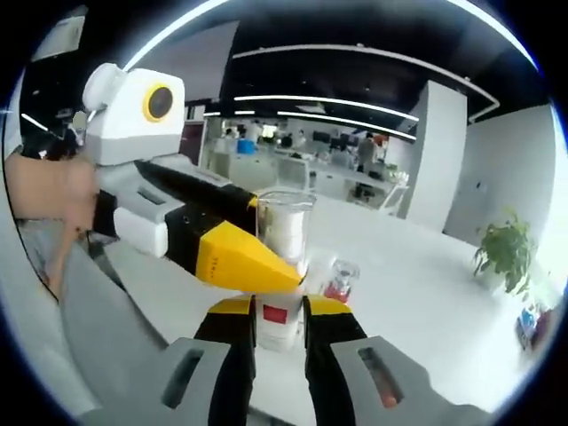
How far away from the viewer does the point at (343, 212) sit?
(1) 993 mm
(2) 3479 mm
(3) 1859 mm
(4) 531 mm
(1) 993 mm
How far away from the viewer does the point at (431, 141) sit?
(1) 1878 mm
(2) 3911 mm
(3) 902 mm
(1) 1878 mm
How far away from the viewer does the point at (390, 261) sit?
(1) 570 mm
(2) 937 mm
(1) 570 mm
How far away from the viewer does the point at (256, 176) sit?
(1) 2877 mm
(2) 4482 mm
(1) 2877 mm
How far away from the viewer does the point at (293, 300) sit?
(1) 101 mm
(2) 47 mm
(1) 101 mm
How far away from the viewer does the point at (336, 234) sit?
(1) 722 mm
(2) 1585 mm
(1) 722 mm
